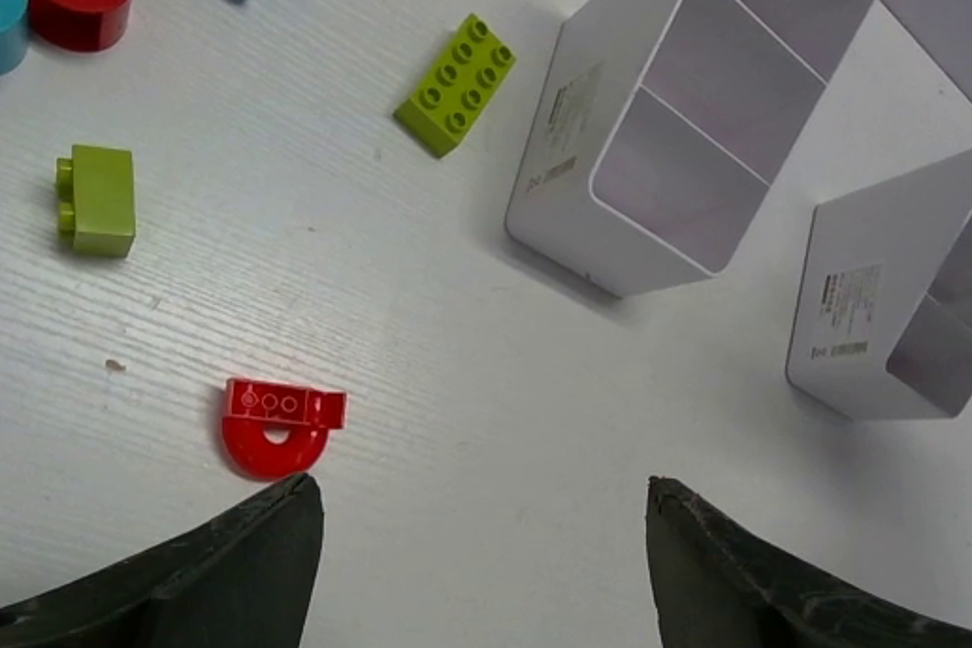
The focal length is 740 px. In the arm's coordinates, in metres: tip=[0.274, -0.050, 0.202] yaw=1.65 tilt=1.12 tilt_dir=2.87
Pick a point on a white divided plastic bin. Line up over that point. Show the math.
White divided plastic bin: at (686, 78)
Where the gripper would land: (233, 497)
Offset right in the image ≈ 0.194 m
Offset up in the image ≈ 0.213 m
Image right, in the arm's axes = (cos(yaw), sin(yaw)) = (cos(1.65), sin(1.65)) = (-0.079, 0.997)
Image up, in the arm's axes = (-sin(yaw), cos(yaw)) = (-0.997, -0.079)
Move = offset right · image right + offset up · image up = 0.194 · (-0.079, 0.997) + 0.213 · (-0.997, -0.079) = (-0.228, 0.177) m
Goal = tip + move = (0.274, -0.050) + (-0.228, 0.177) = (0.046, 0.127) m
Distance to move = √((-0.228)² + 0.177²) = 0.289 m
Already lined up (within 0.02 m)? 0.289 ≥ 0.02, so no
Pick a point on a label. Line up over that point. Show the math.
Label: at (850, 291)
Where the gripper would land: (233, 497)
Offset right in the image ≈ 0.372 m
Offset up in the image ≈ 0.135 m
Image right, in the arm's axes = (cos(yaw), sin(yaw)) = (cos(1.65), sin(1.65)) = (-0.079, 0.997)
Image up, in the arm's axes = (-sin(yaw), cos(yaw)) = (-0.997, -0.079)
Move = offset right · image right + offset up · image up = 0.372 · (-0.079, 0.997) + 0.135 · (-0.997, -0.079) = (-0.164, 0.360) m
Goal = tip + move = (0.274, -0.050) + (-0.164, 0.360) = (0.110, 0.310) m
Distance to move = √((-0.164)² + 0.360²) = 0.396 m
Already lined up (within 0.02 m)? 0.396 ≥ 0.02, so no
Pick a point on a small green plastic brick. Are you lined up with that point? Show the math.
Small green plastic brick: at (439, 112)
Where the gripper would land: (233, 497)
Offset right in the image ≈ 0.080 m
Offset up in the image ≈ 0.182 m
Image right, in the arm's axes = (cos(yaw), sin(yaw)) = (cos(1.65), sin(1.65)) = (-0.079, 0.997)
Image up, in the arm's axes = (-sin(yaw), cos(yaw)) = (-0.997, -0.079)
Move = offset right · image right + offset up · image up = 0.080 · (-0.079, 0.997) + 0.182 · (-0.997, -0.079) = (-0.188, 0.065) m
Goal = tip + move = (0.274, -0.050) + (-0.188, 0.065) = (0.086, 0.015) m
Distance to move = √((-0.188)² + 0.065²) = 0.199 m
Lined up (within 0.02 m)? 0.199 ≥ 0.02, so no
